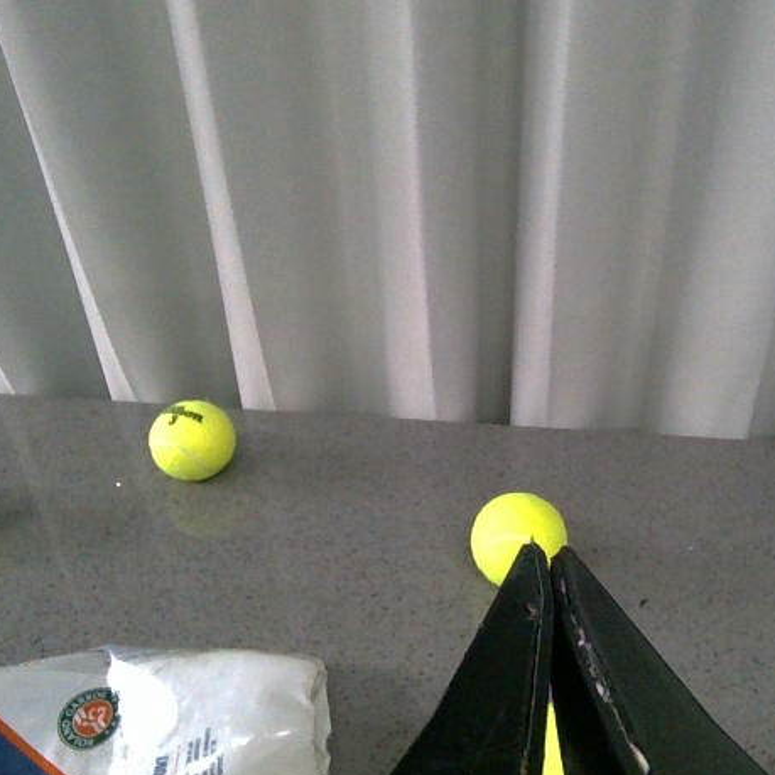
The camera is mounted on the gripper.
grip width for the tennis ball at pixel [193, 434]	0.069 metres
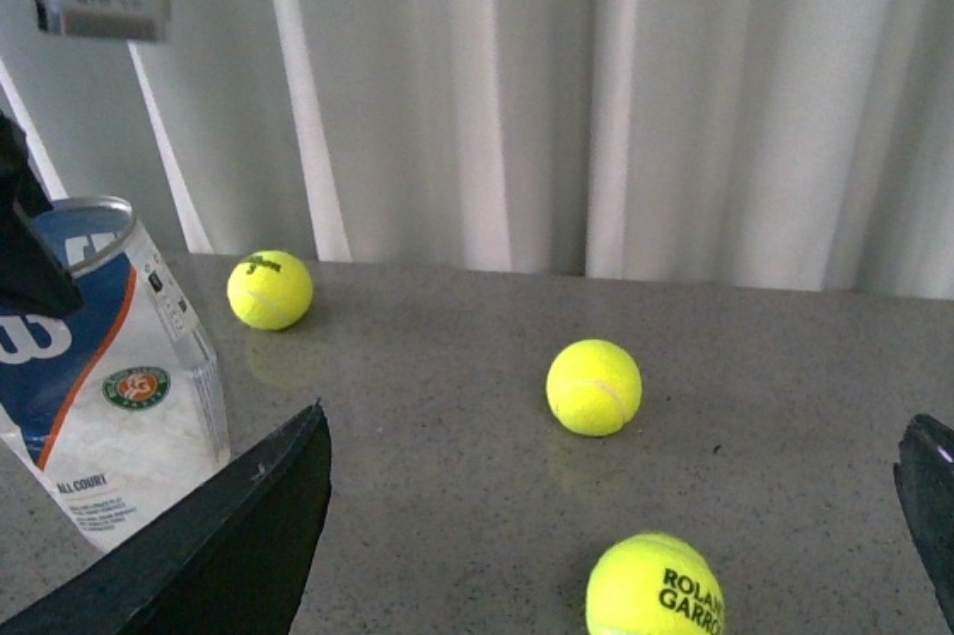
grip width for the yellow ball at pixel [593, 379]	0.066 metres
